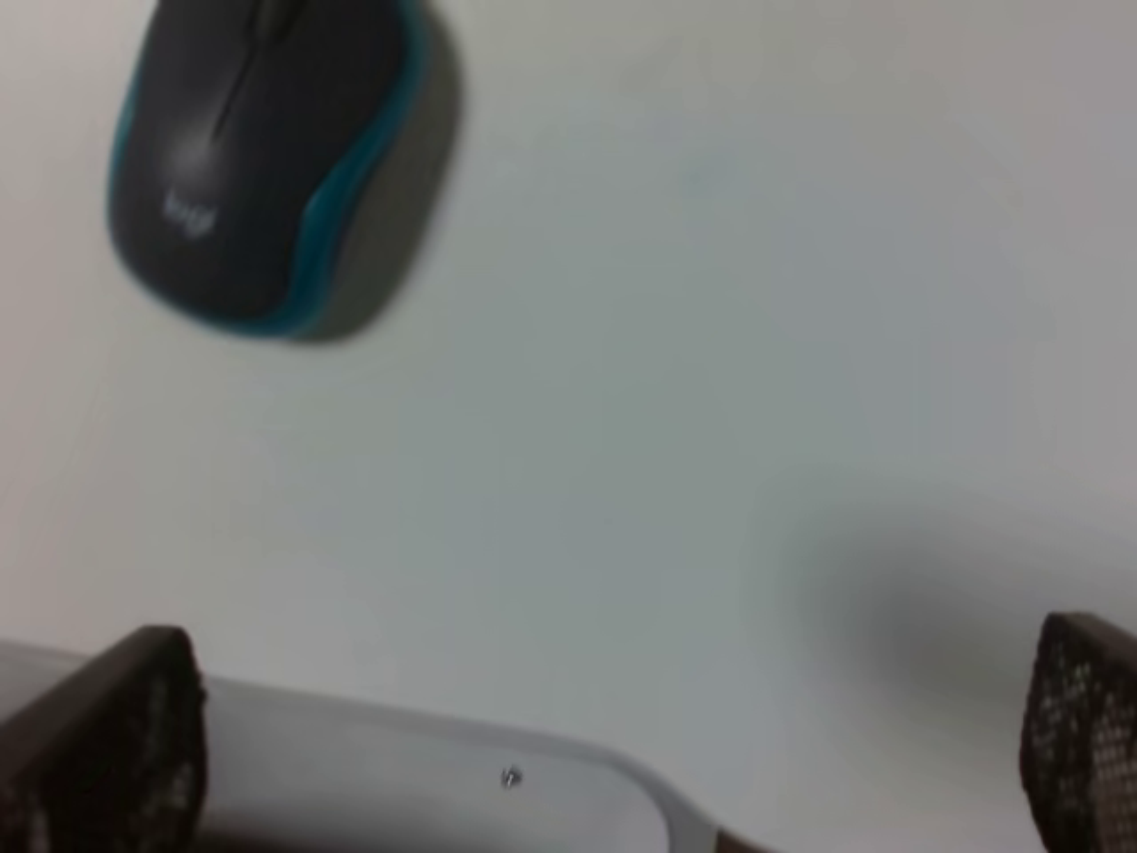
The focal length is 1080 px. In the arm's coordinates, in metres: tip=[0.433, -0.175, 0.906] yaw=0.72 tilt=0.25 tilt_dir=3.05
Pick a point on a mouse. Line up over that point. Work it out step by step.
Mouse: at (267, 107)
Going straight down, the gripper lands at: (669, 412)
Offset right in the picture ≈ -0.087 m
Offset up in the picture ≈ 0.071 m
Picture right, in the arm's axes = (cos(yaw), sin(yaw)) = (cos(0.72), sin(0.72)) = (0.752, 0.659)
Picture up, in the arm's axes = (-sin(yaw), cos(yaw)) = (-0.659, 0.752)
Move = offset right * picture right + offset up * picture up = -0.087 * (0.752, 0.659) + 0.071 * (-0.659, 0.752) = (-0.112, -0.004) m
Goal = tip + move = (0.433, -0.175) + (-0.112, -0.004) = (0.321, -0.179) m
Length of the move = sqrt((-0.112)^2 + (-0.004)^2) = 0.112 m
Already lined up (within 0.02 m)? 0.112 >= 0.02, so no
